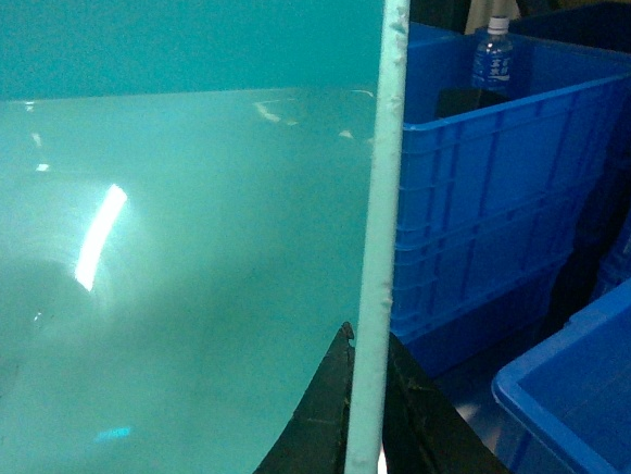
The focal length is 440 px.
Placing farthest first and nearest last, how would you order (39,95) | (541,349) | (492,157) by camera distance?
1. (492,157)
2. (541,349)
3. (39,95)

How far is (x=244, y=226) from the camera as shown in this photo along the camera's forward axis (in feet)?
0.559

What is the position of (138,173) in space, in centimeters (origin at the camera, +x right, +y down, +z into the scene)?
(-7.4, -2.7, 18.6)

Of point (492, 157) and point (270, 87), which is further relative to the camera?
point (492, 157)

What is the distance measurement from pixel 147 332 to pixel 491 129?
0.456m

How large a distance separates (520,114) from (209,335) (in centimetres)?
48.0

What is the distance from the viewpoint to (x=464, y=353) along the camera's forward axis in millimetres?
685

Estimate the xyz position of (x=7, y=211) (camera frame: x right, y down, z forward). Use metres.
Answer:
(-0.134, -0.011, 0.194)

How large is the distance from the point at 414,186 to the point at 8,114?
383 millimetres

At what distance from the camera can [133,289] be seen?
6.78 inches

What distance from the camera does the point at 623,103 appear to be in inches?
23.54

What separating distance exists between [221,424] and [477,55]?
760 mm

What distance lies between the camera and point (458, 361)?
2.244 ft

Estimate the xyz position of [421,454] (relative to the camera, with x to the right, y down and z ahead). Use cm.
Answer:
(1.6, 3.4, 6.6)

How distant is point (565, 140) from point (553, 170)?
4.3 centimetres

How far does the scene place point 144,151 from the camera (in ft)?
0.617

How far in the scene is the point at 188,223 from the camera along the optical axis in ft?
0.575

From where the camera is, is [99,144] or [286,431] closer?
[286,431]

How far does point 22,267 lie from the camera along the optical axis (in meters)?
0.185

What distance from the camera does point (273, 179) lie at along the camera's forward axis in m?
0.173

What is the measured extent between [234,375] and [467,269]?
1.745ft

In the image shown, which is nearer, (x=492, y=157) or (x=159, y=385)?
(x=159, y=385)

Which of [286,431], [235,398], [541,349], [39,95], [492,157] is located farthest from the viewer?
[492,157]
